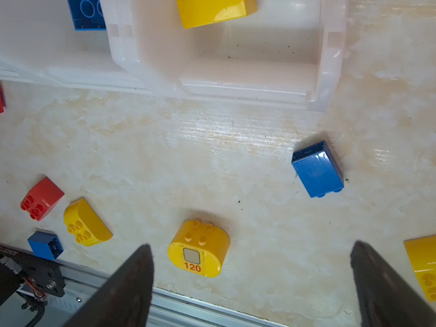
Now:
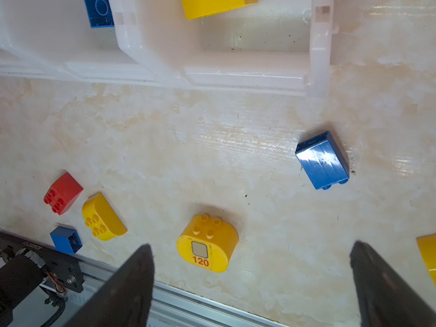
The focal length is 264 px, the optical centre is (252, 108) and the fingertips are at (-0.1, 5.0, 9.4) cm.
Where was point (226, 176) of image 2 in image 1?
[219, 182]
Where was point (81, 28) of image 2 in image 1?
[63, 30]
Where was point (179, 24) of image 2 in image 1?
[175, 33]
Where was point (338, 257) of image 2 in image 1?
[329, 259]
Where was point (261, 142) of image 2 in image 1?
[256, 150]
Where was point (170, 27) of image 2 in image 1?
[166, 37]
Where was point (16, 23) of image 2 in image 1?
out of view
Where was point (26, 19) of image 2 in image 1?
[2, 23]
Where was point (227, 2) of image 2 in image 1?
[227, 12]
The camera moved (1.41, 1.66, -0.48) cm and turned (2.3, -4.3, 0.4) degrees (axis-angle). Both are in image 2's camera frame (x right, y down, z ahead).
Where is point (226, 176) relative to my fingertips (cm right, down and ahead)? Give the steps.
Same point in image 1: (219, 182)
Lens distortion: small
Corrected for the turn = (219, 182) rotated by (-2.3, 4.3, -0.4) degrees = (239, 193)
Parallax in y = 193 − 176 = 17 px
Pixels from centre = 193 − 108 = 85 px
Depth = (focal length × move down − pixels from centre × move ahead) ÷ parallax = (264 × 1.66 − 85 × (-0.48)) ÷ 17 = (438.24 − (-40.8)) ÷ 17 = 479.04 ÷ 17 = 28.2 cm
Right of the camera ≈ -2.8 cm
Down from the camera ≈ 6.7 cm
From the fingertips = (right, down, depth) − fingertips = (-2.8, 6.7, 28.2) − (-0.1, 5.0, 9.4) = (-2.7, 1.7, 18.8) cm
Between the fingers? no
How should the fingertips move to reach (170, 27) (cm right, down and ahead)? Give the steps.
Same point in image 1: (166, 37)
Lens distortion: small
Corrected for the turn = (166, 37) rotated by (-2.3, 4.3, -0.4) degrees = (188, 50)
Parallax in y = 50 − 27 = 23 px
Pixels from centre = 50 − 108 = -58 px
Depth = (focal length × move down − pixels from centre × move ahead) ÷ parallax = (264 × 1.66 − (-58) × (-0.48)) ÷ 23 = (438.24 − 27.84) ÷ 23 = 410.4 ÷ 23 = 17.8 cm
Right of the camera ≈ -5.5 cm
Down from the camera ≈ -5.2 cm
From the fingertips = (right, down, depth) − fingertips = (-5.5, -5.2, 17.8) − (-0.1, 5.0, 9.4) = (-5.4, -10.2, 8.4) cm
Between the fingers? no
